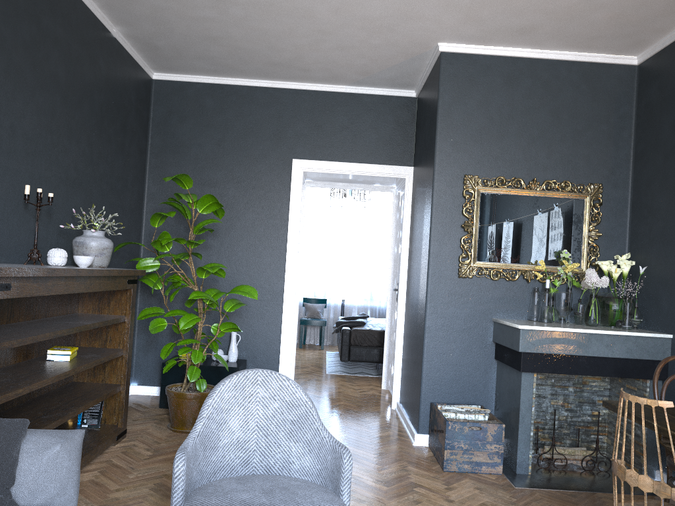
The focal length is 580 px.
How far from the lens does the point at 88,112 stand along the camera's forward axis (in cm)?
411

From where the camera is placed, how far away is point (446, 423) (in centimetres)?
376

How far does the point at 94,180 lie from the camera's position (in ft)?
14.1

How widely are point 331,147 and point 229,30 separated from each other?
1.50m

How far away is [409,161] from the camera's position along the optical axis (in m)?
5.52

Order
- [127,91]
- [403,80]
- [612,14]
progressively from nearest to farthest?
[612,14] → [127,91] → [403,80]

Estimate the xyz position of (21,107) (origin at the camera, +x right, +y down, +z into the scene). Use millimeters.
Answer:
(-1752, -857, 3239)

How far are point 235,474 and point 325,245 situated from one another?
7.80m

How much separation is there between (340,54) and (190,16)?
1.20 metres

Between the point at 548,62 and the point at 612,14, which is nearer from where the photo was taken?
the point at 612,14

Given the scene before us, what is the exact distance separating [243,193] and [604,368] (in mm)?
3388

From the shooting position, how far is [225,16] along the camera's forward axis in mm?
4148

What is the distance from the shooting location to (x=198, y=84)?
550 centimetres

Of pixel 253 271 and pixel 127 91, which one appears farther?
pixel 253 271

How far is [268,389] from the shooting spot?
2391mm

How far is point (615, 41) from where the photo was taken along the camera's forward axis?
13.6 ft

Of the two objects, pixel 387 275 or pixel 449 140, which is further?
pixel 387 275

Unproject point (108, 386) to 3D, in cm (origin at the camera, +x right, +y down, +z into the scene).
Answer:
(-155, 84, 396)

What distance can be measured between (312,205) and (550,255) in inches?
241

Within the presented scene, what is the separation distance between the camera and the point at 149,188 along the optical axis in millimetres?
5471

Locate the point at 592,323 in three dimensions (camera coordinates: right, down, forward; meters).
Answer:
(1.77, 0.43, 4.05)

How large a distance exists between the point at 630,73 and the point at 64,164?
412 centimetres

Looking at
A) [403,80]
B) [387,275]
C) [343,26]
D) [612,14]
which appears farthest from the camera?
[387,275]
